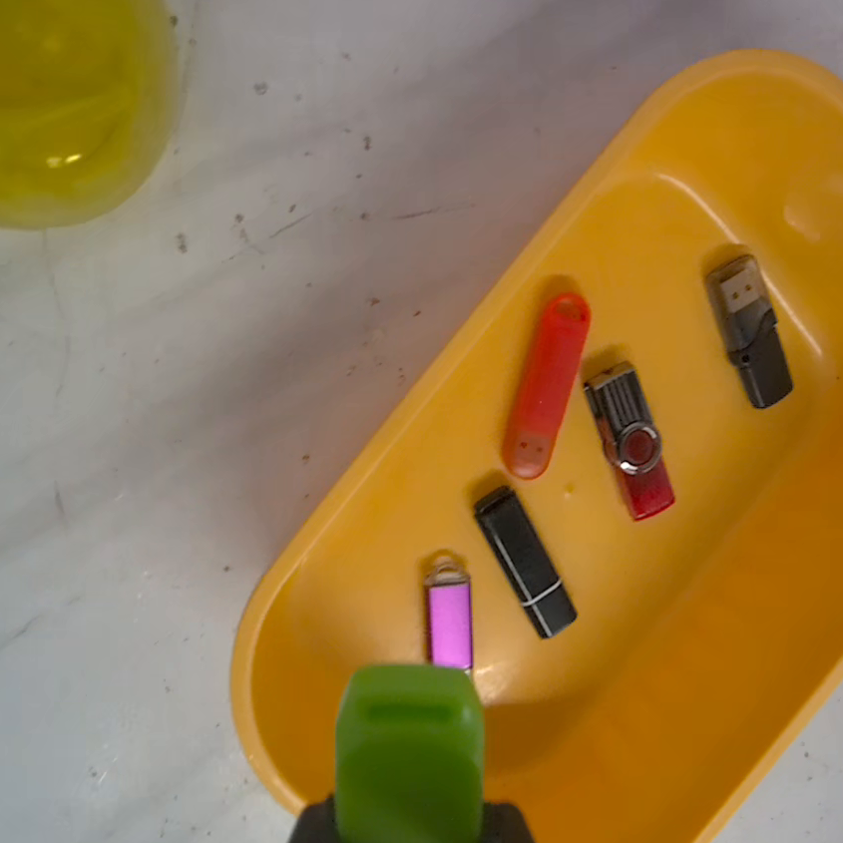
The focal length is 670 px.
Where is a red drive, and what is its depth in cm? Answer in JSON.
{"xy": [632, 443], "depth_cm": 24.6}
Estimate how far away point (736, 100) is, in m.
0.20
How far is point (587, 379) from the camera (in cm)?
24.9
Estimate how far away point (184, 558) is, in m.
0.23
